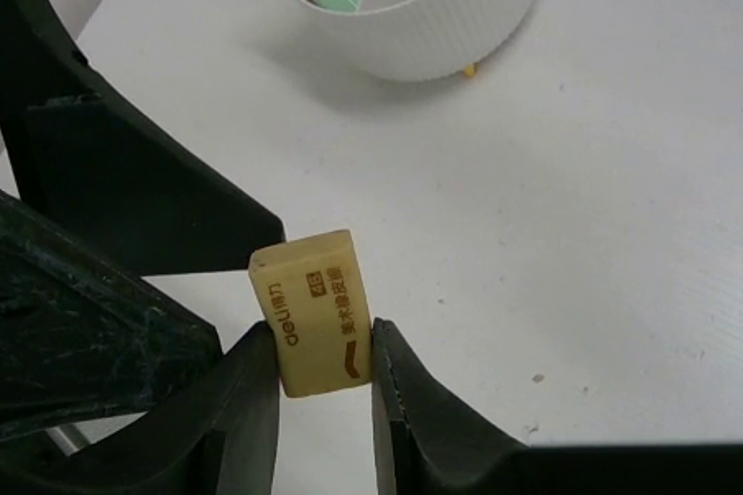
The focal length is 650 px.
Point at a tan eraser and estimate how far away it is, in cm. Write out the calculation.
Position in the image: (311, 309)
Edge pixels: (297, 241), (332, 391)
Span in the image = sqrt((332 - 297)^2 + (391 - 241)^2) = 154 px
Physical span ≈ 3.4 cm
Distance from the camera = focal length * physical span / span in the image = 650 * 3.4 / 154 = 14.4 cm
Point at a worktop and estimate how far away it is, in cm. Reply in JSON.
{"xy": [676, 181], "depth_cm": 34.3}
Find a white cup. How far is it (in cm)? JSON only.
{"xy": [454, 0], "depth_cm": 34.2}
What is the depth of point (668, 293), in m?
0.33
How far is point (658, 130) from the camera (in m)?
0.36
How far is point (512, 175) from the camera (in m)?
0.39
